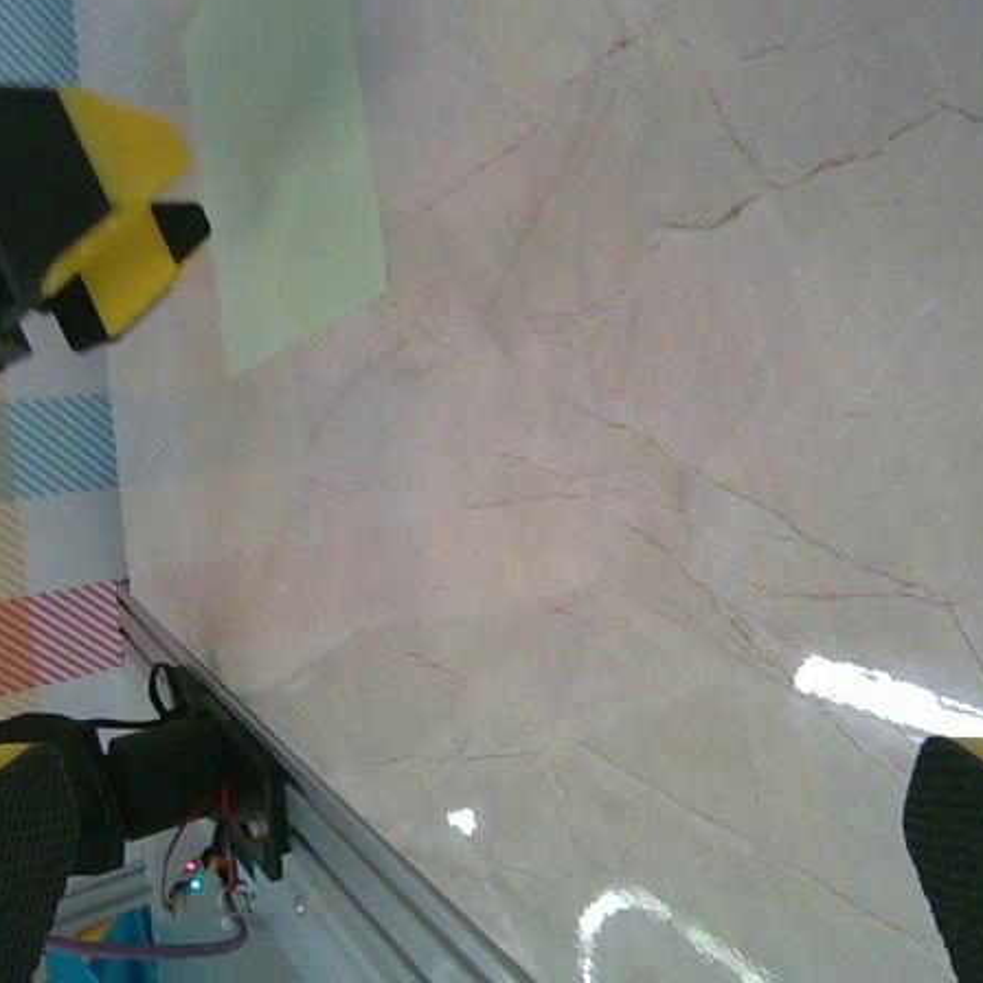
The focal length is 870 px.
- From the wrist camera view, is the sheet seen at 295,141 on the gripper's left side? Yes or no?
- yes
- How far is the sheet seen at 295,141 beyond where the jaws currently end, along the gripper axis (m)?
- 0.320 metres
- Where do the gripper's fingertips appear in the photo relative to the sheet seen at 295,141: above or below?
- below
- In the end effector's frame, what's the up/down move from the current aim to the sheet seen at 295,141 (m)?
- up by 0.032 metres
